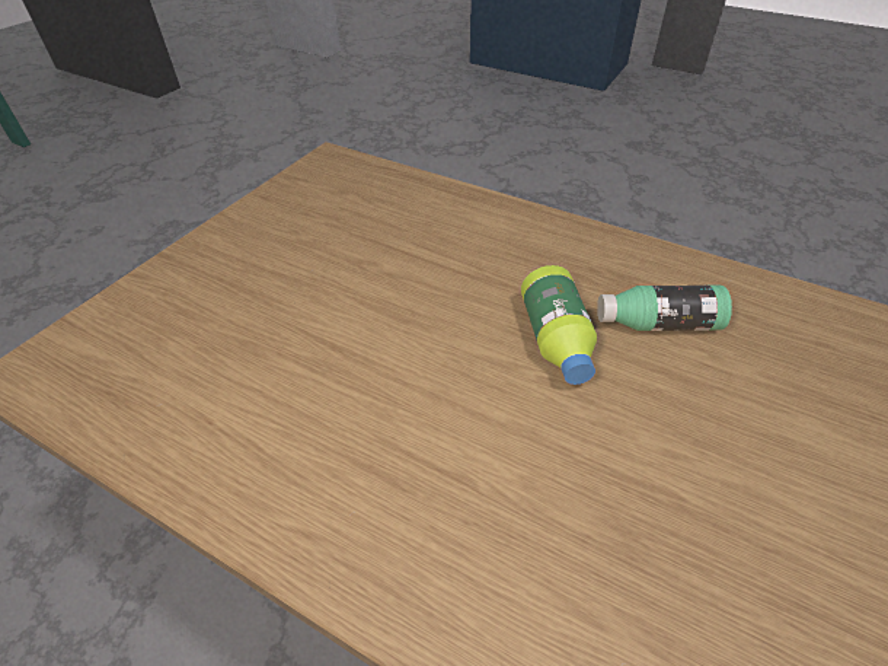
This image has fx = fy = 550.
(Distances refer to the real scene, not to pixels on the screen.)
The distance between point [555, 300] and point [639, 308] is 0.094 m.
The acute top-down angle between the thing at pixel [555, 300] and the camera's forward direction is 6 deg.
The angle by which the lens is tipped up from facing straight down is 43 deg.
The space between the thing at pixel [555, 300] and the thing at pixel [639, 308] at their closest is 0.021 m.
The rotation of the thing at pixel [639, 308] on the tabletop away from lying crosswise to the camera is 0 deg.
